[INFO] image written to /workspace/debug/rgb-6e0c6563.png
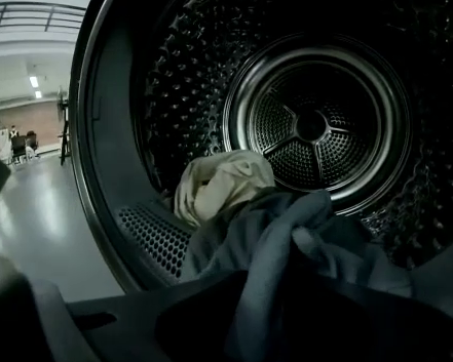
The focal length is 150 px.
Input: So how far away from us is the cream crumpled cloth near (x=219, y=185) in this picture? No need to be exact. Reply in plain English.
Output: Depth: 23 centimetres.
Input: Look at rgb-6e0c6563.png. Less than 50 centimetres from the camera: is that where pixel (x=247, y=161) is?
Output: Yes
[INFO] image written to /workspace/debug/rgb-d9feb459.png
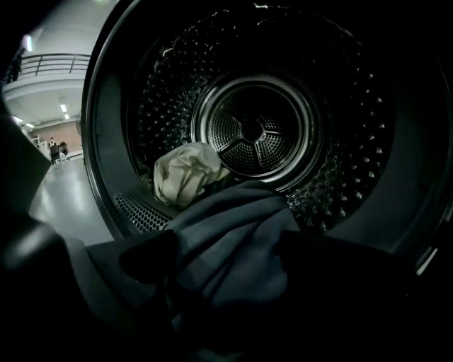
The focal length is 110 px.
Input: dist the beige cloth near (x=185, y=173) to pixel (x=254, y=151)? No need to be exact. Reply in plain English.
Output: 35 centimetres
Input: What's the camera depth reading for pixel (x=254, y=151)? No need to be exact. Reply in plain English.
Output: Pixel (x=254, y=151) sits about 46 centimetres away.
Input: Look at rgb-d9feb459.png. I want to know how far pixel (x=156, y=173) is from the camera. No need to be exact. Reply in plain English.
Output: I'd say 23 centimetres.
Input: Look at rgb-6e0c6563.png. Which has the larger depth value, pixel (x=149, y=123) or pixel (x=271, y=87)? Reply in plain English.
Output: The more distant is pixel (x=271, y=87).
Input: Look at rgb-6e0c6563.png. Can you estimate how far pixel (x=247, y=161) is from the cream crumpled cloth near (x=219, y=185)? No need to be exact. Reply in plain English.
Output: Somewhere around 6 centimetres.
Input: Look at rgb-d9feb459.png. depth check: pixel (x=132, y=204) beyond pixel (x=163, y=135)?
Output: No
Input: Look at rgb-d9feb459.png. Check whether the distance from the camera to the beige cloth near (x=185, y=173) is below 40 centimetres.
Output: Yes
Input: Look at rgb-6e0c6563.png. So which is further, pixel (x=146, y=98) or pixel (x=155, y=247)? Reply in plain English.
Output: My answer is pixel (x=146, y=98).
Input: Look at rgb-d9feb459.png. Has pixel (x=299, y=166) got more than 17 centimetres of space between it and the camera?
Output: Yes
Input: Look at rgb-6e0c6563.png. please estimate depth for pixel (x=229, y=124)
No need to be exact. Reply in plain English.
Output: It's roughly 54 centimetres from the lens.
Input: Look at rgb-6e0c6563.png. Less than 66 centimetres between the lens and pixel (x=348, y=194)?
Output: Yes
